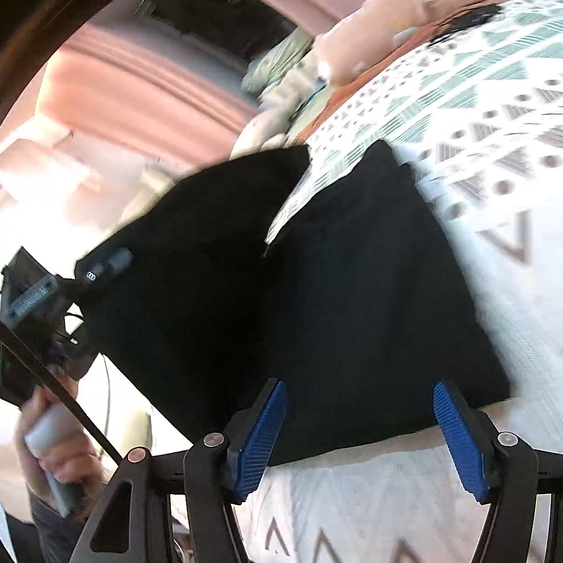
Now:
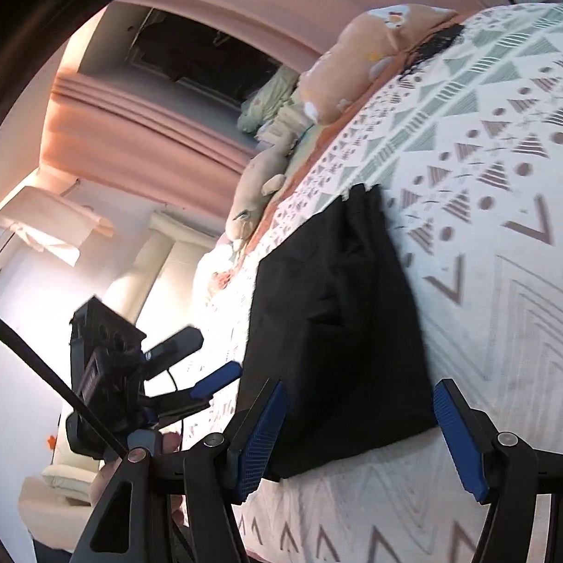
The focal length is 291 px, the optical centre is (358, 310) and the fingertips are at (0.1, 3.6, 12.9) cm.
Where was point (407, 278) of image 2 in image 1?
[450, 234]
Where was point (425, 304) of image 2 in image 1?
[480, 262]
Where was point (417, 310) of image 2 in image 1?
[468, 270]
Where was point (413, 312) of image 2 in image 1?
[459, 276]
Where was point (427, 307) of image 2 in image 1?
[484, 266]
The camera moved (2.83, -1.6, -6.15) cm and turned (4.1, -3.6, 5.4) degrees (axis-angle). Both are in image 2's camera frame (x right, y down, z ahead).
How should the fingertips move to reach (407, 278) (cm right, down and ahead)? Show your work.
In image 1: (450, 234)
Lens distortion: small
With the camera's turn undone = (450, 234) rotated by (-4.1, 3.6, -5.4) degrees = (462, 245)
Shift in x = 462 - 407 = 55 px
Pixels from centre = 462 - 358 = 104 px
Depth = (focal length * move right - pixels from centre * move ahead) / shift = (291 * 2.83 - 104 * (-6.15)) / 55 = (823.53 - (-639.6)) / 55 = 1463.13 / 55 = 26.6 cm
Right of the camera = (x - centre x) * depth / focal length = (407 - 358) * 26.6 / 291 = 4.5 cm
Down from the camera = (y - centre y) * depth / focal length = (278 - 310) * 26.6 / 291 = -2.9 cm
From the fingertips = (right, down, depth) - fingertips = (4.5, -2.9, 26.6) - (0.1, 3.6, 12.9) = (4.4, -6.5, 13.7) cm
Would the fingertips close on that exact spot? no
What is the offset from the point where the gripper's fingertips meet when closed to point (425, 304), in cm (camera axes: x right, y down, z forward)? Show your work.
In image 1: (480, 262)
Lens distortion: too large to triangulate
Estimated depth ≈ 23.5 cm
Right of the camera = (x - centre x) * depth / focal length = (425 - 358) * 23.5 / 291 = 5.4 cm
Down from the camera = (y - centre y) * depth / focal length = (304 - 310) * 23.5 / 291 = -0.5 cm
From the fingertips = (right, down, depth) - fingertips = (5.4, -0.5, 23.5) - (0.1, 3.6, 12.9) = (5.3, -4.1, 10.6) cm
Would the fingertips close on that exact spot? no
